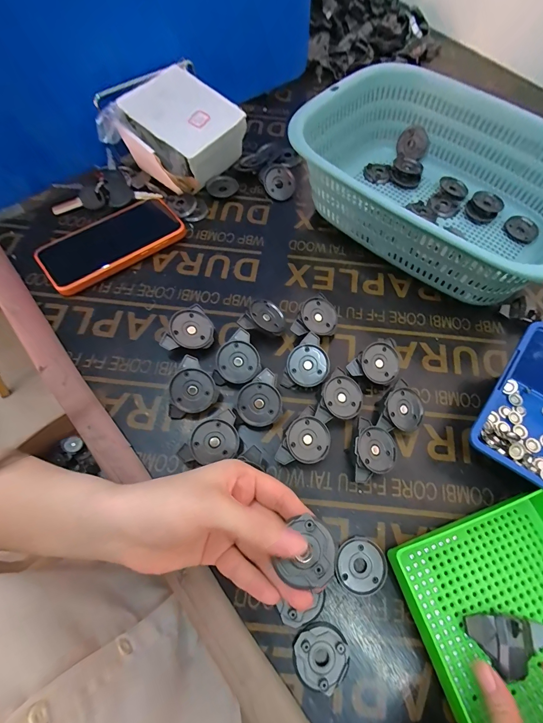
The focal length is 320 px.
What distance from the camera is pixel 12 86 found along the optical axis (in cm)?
27.2

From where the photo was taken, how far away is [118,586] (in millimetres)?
307

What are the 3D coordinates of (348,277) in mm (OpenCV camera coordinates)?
(100, -100, 401)

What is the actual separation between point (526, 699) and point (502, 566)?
0.278 ft

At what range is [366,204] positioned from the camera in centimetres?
35.7

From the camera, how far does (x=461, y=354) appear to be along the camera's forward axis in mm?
340

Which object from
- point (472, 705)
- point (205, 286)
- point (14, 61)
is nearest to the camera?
point (472, 705)

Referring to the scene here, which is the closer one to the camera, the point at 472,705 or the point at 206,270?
the point at 472,705

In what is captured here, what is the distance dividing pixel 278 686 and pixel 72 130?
540 millimetres

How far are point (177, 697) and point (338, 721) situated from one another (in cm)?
14.4

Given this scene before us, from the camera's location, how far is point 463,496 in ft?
0.87

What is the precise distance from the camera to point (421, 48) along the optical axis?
62.8cm

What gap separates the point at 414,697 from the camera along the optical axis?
19.8 cm

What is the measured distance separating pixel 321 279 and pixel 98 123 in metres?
0.33

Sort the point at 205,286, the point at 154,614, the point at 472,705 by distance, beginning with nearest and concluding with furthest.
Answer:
the point at 472,705, the point at 154,614, the point at 205,286

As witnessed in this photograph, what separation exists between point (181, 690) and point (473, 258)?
483 millimetres

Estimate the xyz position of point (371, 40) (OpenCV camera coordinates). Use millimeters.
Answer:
(190, -575, 637)

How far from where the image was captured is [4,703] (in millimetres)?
167

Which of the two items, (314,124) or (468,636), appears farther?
(314,124)

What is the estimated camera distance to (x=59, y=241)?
434 mm

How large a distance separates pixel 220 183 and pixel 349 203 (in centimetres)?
20.2

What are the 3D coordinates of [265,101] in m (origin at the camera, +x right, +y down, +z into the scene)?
(-0.003, -0.429, 0.595)

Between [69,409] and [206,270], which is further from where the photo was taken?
[206,270]
